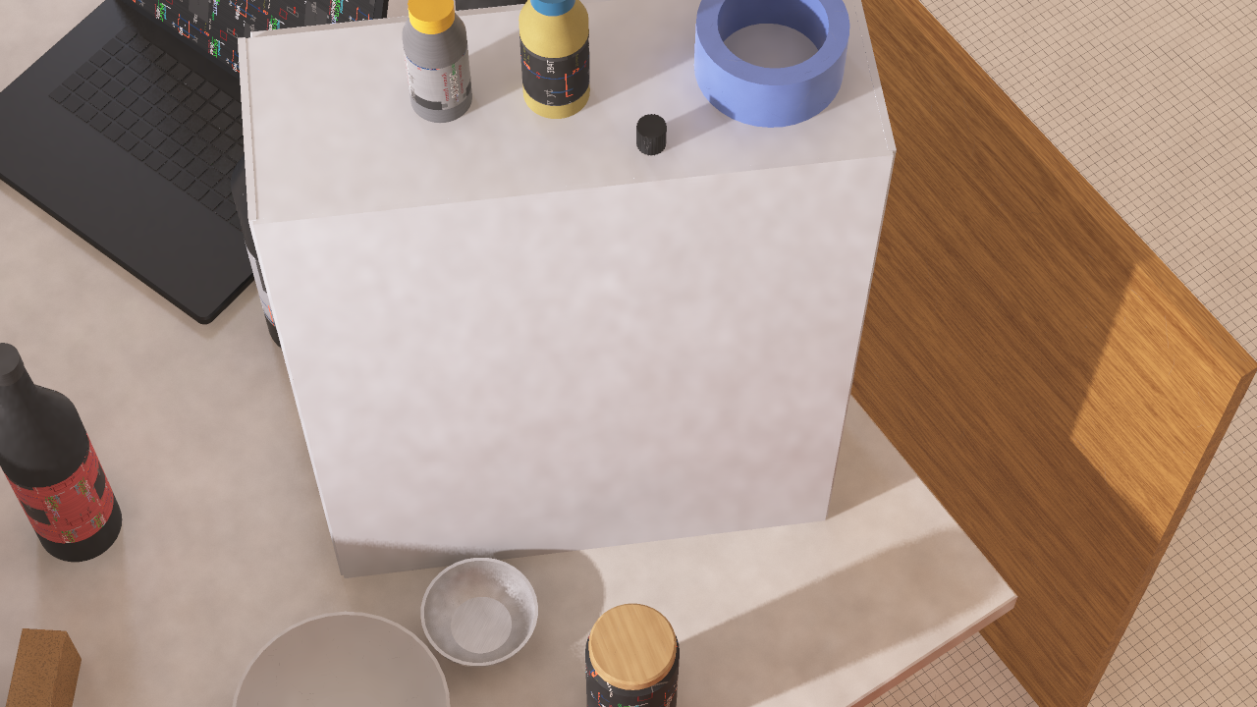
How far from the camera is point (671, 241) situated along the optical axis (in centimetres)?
158.4

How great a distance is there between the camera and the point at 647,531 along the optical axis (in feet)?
6.55

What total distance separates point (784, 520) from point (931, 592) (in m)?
0.15

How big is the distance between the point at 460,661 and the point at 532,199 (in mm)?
555

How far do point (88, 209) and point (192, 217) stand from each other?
103 mm

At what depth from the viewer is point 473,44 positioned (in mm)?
1572

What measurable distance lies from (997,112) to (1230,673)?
3.109 feet

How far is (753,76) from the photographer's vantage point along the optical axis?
150.0 centimetres

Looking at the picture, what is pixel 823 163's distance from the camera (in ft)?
5.00

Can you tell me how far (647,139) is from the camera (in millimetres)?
1510

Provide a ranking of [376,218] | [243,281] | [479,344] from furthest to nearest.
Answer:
[243,281] > [479,344] > [376,218]

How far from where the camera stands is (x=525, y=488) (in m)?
1.89

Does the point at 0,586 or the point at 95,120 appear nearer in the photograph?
the point at 0,586

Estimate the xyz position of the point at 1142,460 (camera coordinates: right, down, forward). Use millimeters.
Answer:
(474, 98, 2058)

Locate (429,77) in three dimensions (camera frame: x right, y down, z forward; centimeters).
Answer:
(-13.3, -18.5, 149.3)

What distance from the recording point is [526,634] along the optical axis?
1.95m

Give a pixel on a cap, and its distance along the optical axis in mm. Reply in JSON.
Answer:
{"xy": [651, 135], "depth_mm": 1510}

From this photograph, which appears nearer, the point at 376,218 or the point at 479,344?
the point at 376,218
